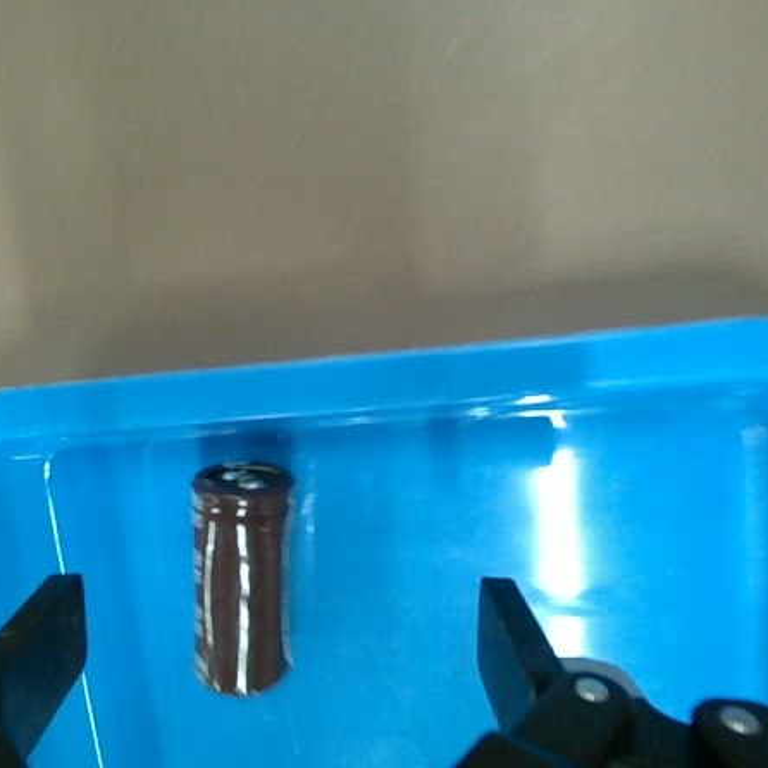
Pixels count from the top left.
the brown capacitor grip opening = 2.5 centimeters
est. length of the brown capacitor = 6.6 centimeters
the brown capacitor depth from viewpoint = 18.8 centimeters
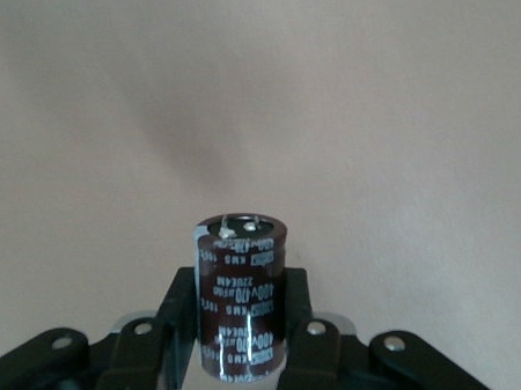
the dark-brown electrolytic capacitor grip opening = 2.7 centimeters
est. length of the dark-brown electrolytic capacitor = 5.2 centimeters
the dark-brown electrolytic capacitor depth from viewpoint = 13.4 centimeters
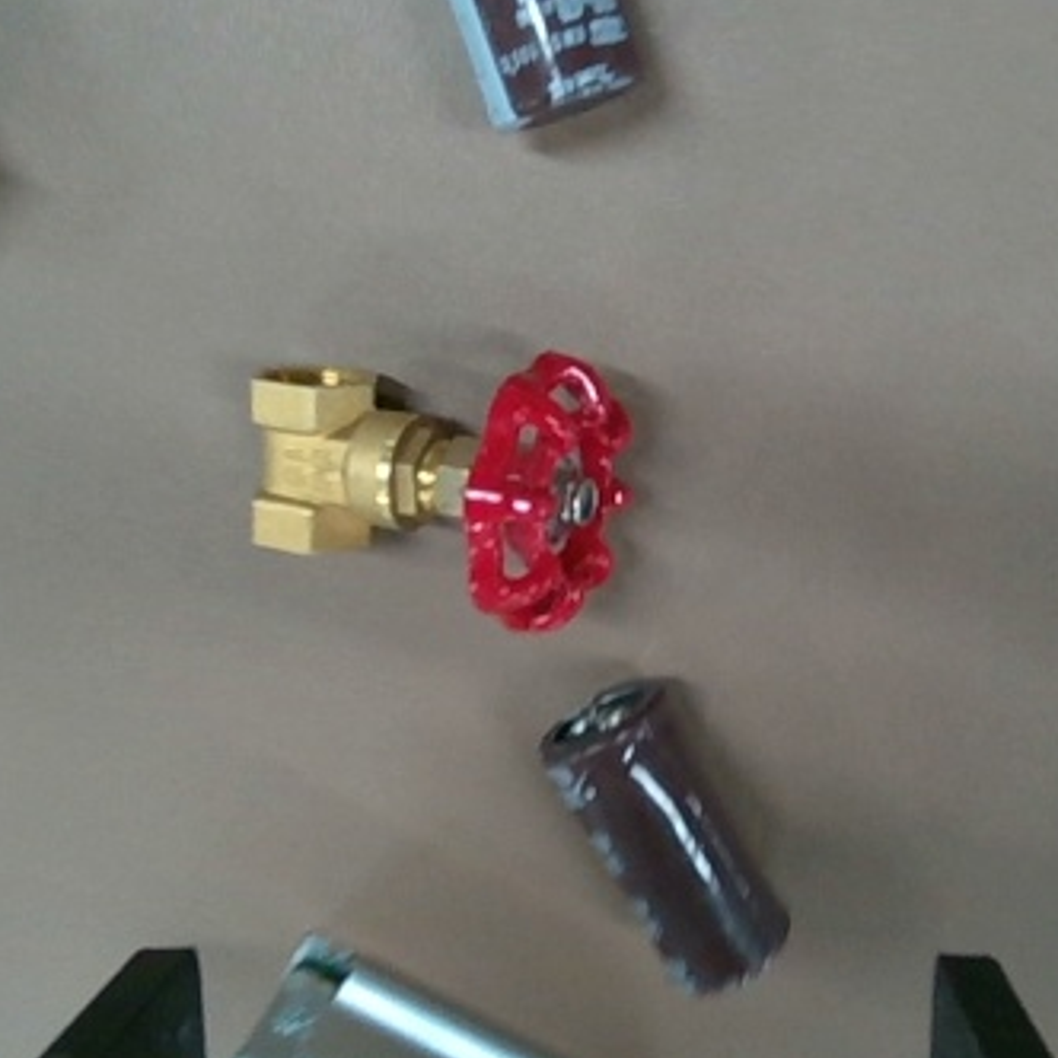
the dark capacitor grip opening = 2.7 centimeters
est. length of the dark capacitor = 6.6 centimeters
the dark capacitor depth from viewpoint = 25.2 centimeters
